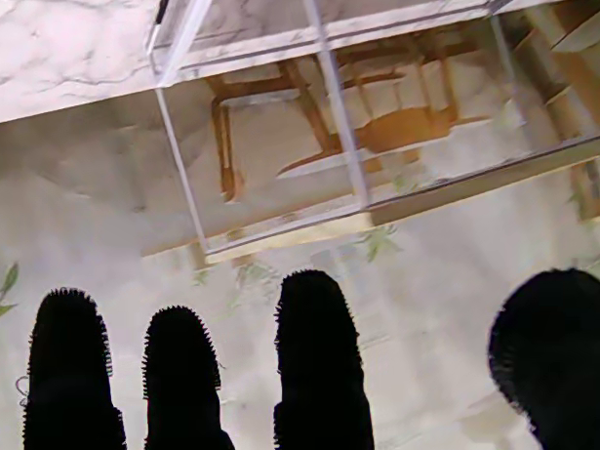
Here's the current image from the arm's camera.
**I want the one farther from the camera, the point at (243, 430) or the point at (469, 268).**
point at (469, 268)

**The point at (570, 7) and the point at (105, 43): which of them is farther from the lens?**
point at (570, 7)

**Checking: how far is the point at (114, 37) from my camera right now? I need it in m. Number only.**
0.393

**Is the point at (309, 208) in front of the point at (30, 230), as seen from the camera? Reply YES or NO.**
NO.

